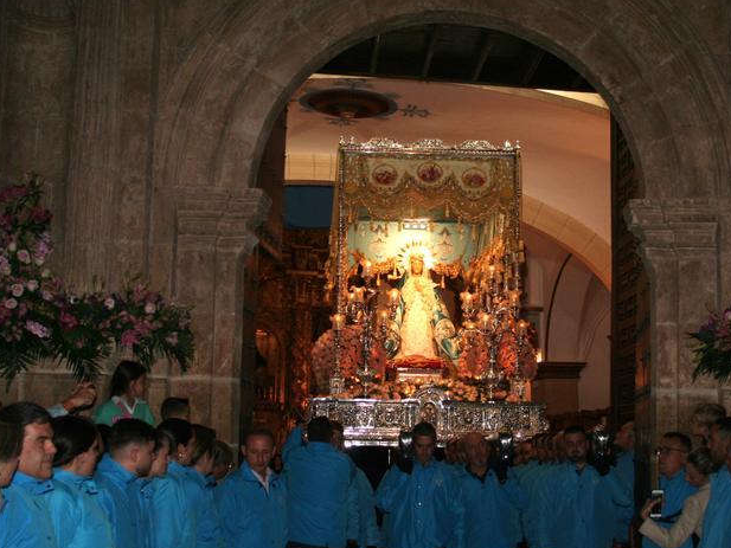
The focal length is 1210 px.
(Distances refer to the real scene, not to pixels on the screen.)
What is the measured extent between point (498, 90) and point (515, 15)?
7.23 metres

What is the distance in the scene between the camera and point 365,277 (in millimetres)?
15106

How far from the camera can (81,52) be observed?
8.76 metres

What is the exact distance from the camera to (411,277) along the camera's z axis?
15.6 m

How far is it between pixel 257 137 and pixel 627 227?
10.2 ft

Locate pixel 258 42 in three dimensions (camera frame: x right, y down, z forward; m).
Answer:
(-0.79, -1.72, 9.02)

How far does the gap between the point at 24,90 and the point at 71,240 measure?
1271 millimetres

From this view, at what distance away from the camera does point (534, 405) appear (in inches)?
523

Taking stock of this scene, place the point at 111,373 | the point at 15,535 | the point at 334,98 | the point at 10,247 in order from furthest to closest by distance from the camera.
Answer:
the point at 334,98 → the point at 111,373 → the point at 10,247 → the point at 15,535

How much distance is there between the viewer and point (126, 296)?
7672mm

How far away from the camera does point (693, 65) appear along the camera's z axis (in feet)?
29.3

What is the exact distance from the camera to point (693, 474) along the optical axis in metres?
6.31

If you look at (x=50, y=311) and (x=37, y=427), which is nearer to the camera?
(x=37, y=427)

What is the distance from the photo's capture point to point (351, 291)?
14354 millimetres

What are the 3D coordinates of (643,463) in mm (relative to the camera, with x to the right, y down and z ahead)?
(2073, 1412, 8954)

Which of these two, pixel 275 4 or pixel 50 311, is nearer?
pixel 50 311

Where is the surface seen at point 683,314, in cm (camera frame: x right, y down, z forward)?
(229, 29, 868)

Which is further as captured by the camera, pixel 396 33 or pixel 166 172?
pixel 396 33

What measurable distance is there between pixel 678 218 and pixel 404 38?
413cm

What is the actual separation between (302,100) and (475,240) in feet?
11.2

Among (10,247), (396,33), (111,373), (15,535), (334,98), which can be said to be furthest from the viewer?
(334,98)

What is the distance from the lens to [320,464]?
7.59 m

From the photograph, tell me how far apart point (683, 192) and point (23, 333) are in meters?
4.73
